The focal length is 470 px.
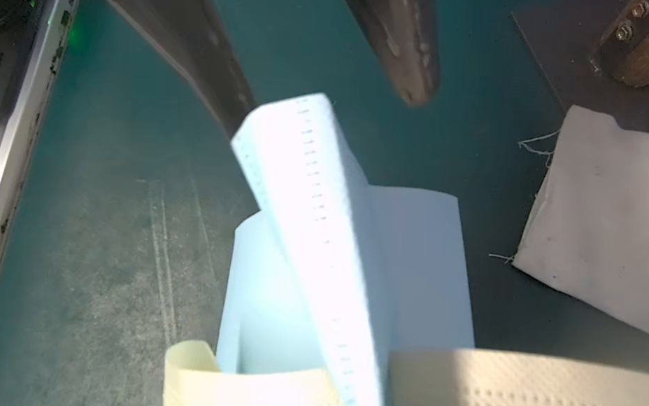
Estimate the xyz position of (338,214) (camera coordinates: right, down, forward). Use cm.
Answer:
(0.3, 0.2, 8.7)

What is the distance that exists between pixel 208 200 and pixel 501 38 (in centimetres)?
26.3

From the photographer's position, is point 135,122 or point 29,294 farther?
point 135,122

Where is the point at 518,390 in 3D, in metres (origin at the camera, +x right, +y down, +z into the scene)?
(0.033, 0.030, 0.080)

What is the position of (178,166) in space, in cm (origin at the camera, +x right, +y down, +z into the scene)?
(-10.9, -2.7, 36.6)

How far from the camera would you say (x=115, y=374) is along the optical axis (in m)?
0.326

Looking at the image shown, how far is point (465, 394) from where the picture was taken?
82 mm

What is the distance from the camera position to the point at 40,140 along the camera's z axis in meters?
0.383

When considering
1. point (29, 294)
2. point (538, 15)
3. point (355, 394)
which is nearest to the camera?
point (355, 394)

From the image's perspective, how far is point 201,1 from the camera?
0.101 meters

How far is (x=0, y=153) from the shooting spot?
379mm

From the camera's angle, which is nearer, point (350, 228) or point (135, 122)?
point (350, 228)

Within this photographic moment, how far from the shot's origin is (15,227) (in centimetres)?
36.4

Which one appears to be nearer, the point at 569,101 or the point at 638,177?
the point at 638,177

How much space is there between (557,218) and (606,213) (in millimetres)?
34

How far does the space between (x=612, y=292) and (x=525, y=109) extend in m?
0.138

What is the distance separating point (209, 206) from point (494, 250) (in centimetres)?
20.8

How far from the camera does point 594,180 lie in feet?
1.064

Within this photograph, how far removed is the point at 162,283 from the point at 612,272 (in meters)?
0.309

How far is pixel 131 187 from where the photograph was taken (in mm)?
364

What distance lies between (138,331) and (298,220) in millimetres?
282

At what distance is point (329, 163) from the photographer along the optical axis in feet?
0.291

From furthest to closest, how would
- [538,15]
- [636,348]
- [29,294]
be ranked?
[538,15]
[29,294]
[636,348]
